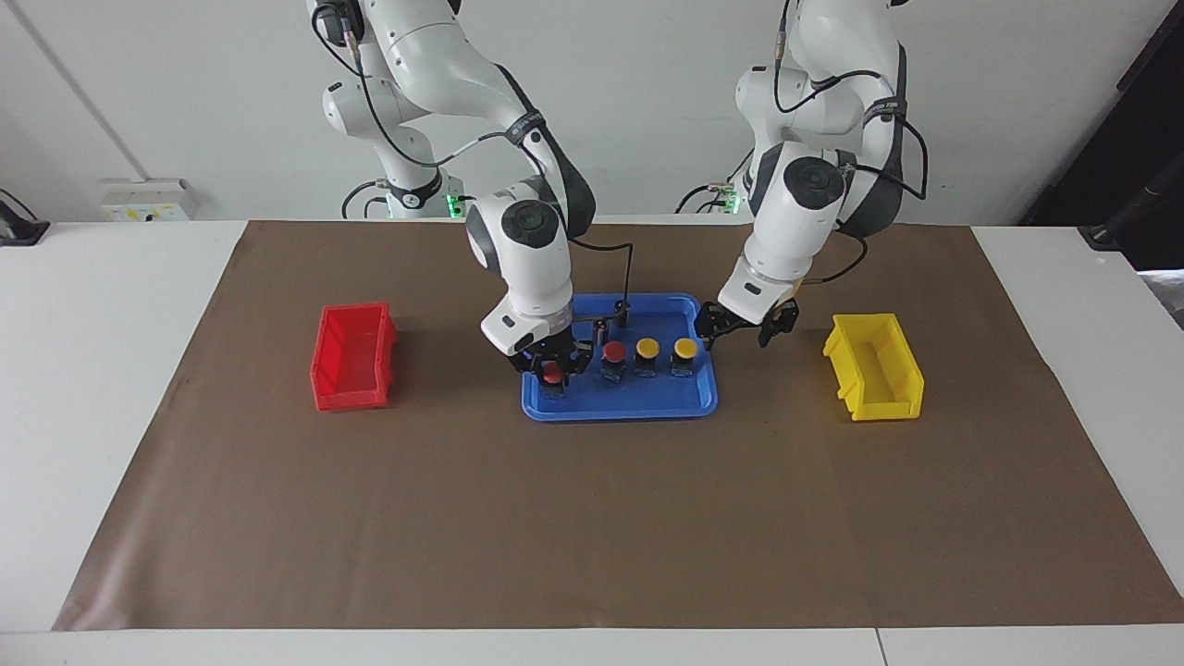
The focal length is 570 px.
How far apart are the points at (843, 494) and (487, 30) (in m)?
1.405
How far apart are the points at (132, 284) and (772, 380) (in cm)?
124.4
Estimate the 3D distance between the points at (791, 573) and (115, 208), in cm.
226.1
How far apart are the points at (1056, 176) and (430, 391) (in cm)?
225.8
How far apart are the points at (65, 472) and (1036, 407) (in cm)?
162.2
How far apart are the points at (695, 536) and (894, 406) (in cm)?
40.7
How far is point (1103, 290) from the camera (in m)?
1.174
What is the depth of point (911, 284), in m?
1.157
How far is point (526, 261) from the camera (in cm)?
66.5
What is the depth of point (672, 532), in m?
0.861
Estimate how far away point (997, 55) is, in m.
1.628
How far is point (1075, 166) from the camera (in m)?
1.937
